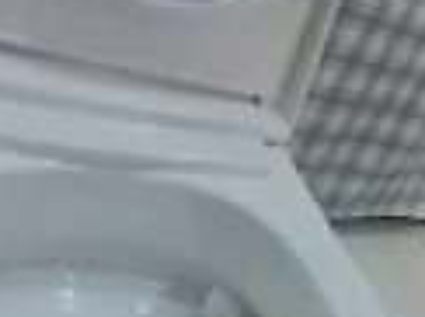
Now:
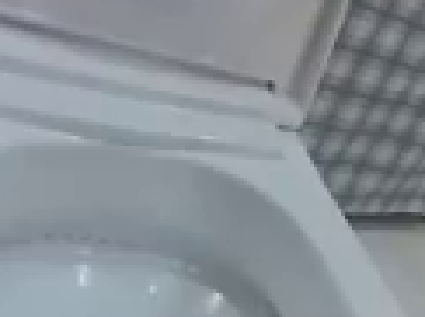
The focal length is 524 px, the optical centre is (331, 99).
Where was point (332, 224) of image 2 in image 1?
[320, 239]
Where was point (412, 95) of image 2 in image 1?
[398, 99]
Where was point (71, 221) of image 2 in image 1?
[54, 246]
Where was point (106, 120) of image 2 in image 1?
[87, 142]
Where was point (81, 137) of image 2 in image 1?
[62, 161]
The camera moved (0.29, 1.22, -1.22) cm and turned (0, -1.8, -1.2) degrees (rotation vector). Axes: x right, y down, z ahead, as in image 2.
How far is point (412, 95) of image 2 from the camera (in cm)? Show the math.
Match in image 1: (398, 99)
Lens distortion: small
With the camera's turn undone = (398, 99) rotated by (0, 1.8, 1.2) degrees = (415, 101)
Parallax in y = 101 - 95 = 6 px, too small to triangulate
Depth by eye ≈ 107.7 cm
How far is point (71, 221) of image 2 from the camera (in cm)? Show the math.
Match in image 1: (54, 246)
Lens distortion: too large to triangulate
Depth by eye ≈ 40.6 cm
